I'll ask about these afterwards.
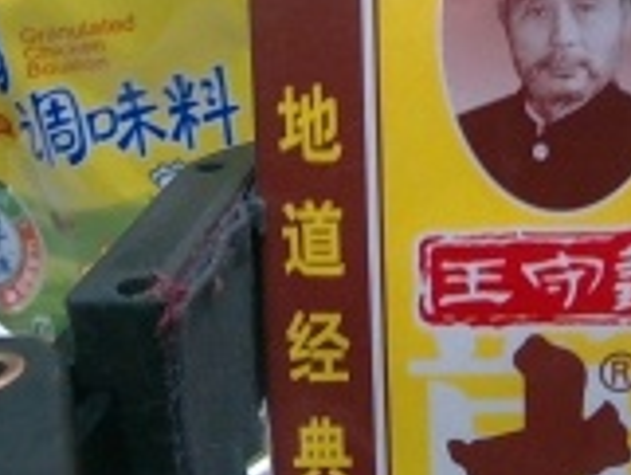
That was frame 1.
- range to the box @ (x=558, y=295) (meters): 0.074
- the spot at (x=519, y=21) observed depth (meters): 0.071
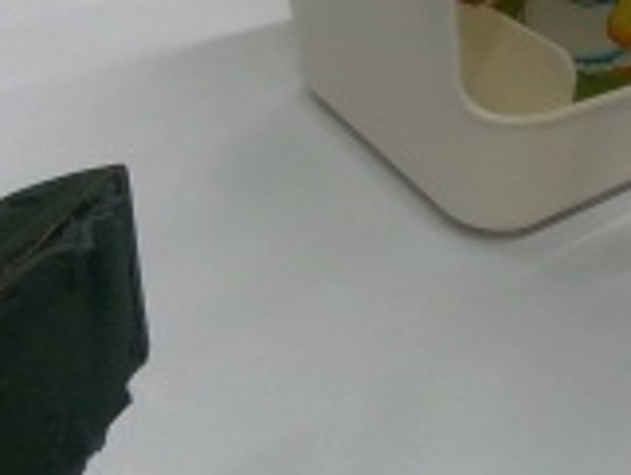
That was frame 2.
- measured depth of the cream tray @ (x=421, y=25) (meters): 0.232
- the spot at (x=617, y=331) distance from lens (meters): 0.236
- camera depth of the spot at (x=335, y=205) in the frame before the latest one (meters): 0.077
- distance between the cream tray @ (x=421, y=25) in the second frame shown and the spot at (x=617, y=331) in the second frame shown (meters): 0.103
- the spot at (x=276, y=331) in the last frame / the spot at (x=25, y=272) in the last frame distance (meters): 0.173
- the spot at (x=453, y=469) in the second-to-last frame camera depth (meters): 0.078
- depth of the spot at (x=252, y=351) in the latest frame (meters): 0.239
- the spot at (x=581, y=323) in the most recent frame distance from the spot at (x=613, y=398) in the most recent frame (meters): 0.027
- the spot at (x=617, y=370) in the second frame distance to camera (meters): 0.225
